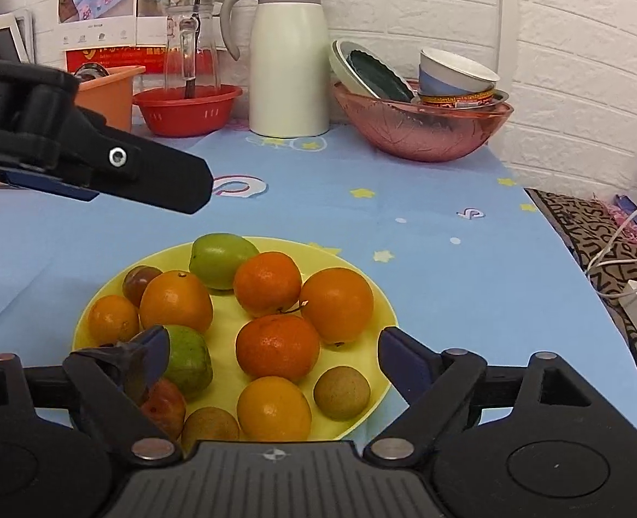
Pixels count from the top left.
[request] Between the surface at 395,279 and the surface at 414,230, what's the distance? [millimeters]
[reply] roughly 82mm
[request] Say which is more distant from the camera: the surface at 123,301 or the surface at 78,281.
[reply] the surface at 78,281
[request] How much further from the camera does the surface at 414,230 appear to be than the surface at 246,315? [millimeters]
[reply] roughly 110mm
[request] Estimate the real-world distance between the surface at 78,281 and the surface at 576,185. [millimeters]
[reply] roughly 816mm
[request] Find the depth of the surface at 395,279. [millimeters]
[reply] roughly 294mm
